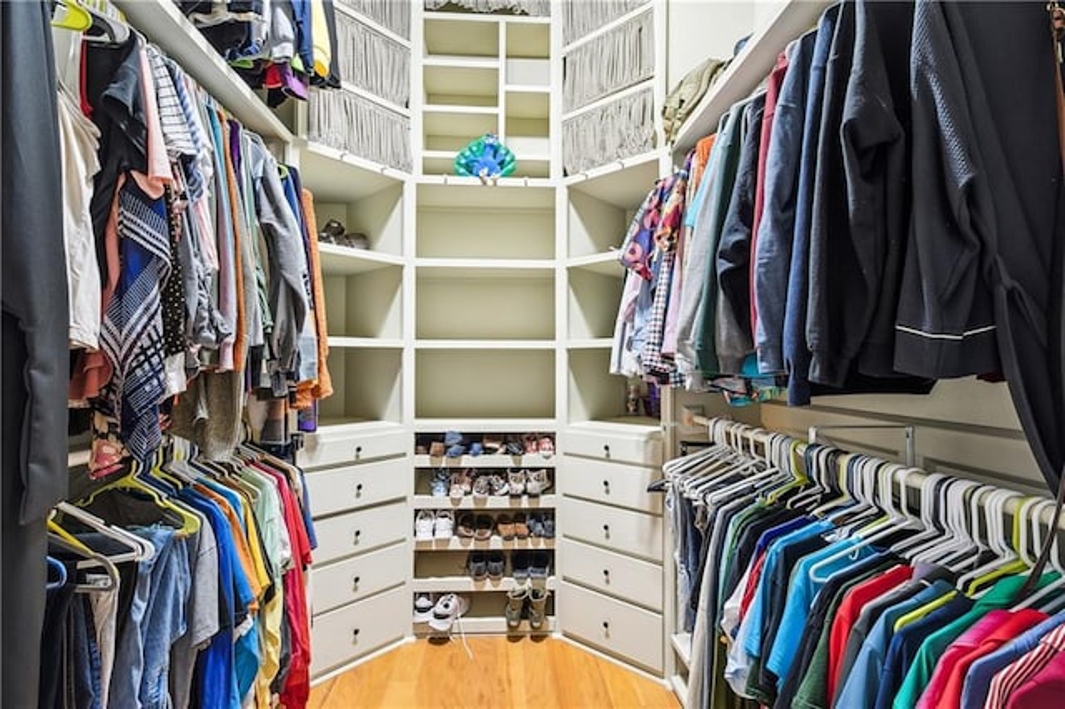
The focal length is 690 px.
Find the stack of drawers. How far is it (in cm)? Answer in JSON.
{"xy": [611, 543], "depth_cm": 275.9}
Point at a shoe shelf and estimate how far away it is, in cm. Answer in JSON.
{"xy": [471, 585], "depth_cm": 293.5}
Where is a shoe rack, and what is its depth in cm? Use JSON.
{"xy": [485, 533], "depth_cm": 292.7}
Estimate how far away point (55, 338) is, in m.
1.061
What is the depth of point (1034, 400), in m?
1.094
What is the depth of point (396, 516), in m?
2.864
